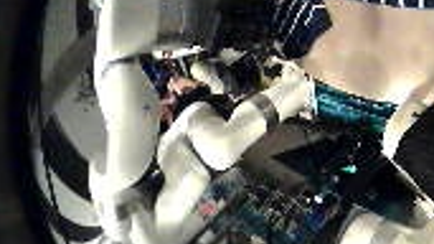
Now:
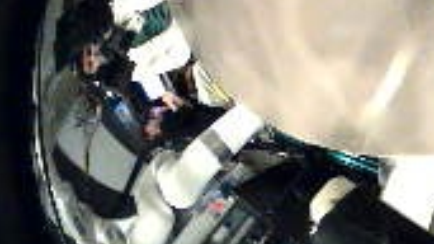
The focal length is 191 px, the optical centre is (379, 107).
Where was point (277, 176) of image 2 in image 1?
[317, 150]
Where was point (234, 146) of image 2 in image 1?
[283, 112]
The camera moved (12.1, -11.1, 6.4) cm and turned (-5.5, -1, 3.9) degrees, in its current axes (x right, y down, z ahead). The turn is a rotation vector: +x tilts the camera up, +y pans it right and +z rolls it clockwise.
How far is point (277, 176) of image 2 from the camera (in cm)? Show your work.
Match in image 1: (317, 150)
Lens distortion: too large to triangulate
Depth ≈ 48.5 cm
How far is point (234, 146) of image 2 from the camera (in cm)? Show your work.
Match in image 1: (283, 112)
Lens distortion: too large to triangulate
Depth ≈ 40.4 cm
